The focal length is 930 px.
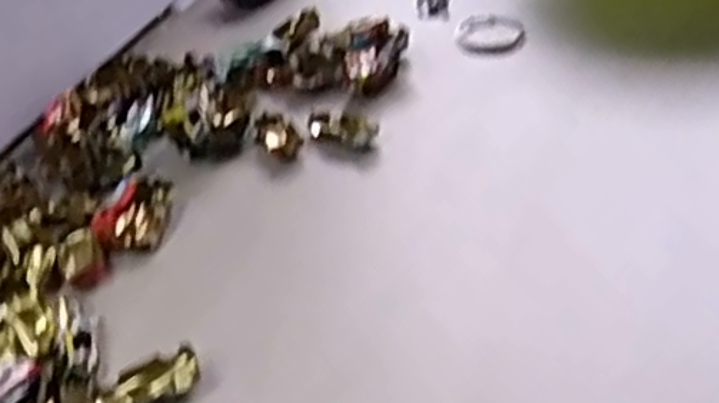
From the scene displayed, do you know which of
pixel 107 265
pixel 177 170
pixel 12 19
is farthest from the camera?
pixel 12 19

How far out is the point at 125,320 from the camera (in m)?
0.598

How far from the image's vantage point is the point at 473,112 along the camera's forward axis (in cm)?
76.4

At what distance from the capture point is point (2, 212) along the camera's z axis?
0.695 m

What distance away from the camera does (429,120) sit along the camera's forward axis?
75.2 cm

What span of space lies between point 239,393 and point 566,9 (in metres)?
0.573

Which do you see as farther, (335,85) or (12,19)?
(12,19)

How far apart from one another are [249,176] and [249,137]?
4.5cm

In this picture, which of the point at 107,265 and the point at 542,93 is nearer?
the point at 107,265

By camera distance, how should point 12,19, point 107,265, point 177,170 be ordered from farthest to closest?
1. point 12,19
2. point 177,170
3. point 107,265

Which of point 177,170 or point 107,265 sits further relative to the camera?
point 177,170

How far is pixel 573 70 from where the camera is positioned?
0.806 m

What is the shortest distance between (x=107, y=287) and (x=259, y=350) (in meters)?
0.128

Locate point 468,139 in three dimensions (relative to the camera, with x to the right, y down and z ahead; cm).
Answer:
(8.7, -5.0, 74.9)

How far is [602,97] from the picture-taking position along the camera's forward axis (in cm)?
77.9

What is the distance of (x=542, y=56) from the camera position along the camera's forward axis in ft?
2.687

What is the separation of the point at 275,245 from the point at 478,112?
0.710 feet

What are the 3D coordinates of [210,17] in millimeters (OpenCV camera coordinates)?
(-151, -187, 949)

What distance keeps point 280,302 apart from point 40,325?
154mm

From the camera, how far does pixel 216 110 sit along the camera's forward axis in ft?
2.471

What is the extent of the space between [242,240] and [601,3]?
460 millimetres

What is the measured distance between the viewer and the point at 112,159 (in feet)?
2.461

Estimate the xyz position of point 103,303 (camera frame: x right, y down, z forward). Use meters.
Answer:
(-0.168, 0.067, 0.615)
